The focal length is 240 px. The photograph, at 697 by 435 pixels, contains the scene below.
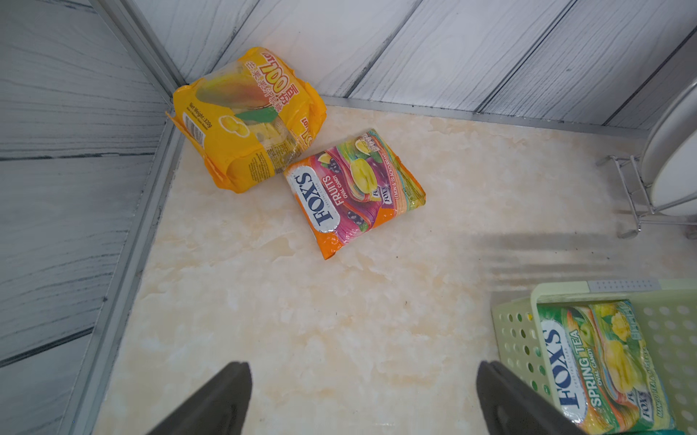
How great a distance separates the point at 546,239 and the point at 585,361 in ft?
0.495

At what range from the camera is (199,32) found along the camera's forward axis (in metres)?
0.333

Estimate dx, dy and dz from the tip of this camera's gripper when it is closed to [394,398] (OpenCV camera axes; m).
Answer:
(0.041, 0.123, 0.174)

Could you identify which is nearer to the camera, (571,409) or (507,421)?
(507,421)

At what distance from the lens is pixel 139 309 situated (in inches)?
10.86

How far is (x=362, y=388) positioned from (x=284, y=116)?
1.066 ft

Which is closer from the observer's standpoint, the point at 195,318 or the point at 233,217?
the point at 195,318

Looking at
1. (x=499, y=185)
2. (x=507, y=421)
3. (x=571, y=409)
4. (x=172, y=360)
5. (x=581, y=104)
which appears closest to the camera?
(x=507, y=421)

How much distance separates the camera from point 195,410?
2.60 inches

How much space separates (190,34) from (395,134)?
31.5cm

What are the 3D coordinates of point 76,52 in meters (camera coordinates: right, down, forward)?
(-0.316, -0.189, 0.275)

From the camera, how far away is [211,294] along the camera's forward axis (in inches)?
11.30

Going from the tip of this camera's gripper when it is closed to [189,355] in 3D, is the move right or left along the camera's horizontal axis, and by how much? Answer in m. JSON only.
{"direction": "left", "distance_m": 0.183}

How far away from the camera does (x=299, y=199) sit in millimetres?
314

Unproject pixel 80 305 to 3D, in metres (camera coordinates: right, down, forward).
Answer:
(-0.330, 0.083, 0.289)

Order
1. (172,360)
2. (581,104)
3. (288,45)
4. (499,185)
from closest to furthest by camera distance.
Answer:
(172,360), (288,45), (499,185), (581,104)

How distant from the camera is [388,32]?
320 millimetres

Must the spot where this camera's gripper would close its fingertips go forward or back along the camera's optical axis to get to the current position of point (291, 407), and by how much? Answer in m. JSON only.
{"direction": "forward", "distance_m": 0.163}

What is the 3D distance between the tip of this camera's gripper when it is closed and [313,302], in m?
0.208

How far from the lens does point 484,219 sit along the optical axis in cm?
34.9

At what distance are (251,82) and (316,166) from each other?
131 mm

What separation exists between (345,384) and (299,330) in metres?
0.074

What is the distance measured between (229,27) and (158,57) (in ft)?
0.388

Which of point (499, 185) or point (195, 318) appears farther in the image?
point (499, 185)

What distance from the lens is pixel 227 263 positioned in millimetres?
300

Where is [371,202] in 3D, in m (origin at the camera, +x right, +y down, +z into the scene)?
(0.020, -0.034, 0.315)

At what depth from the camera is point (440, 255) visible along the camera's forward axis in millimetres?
326
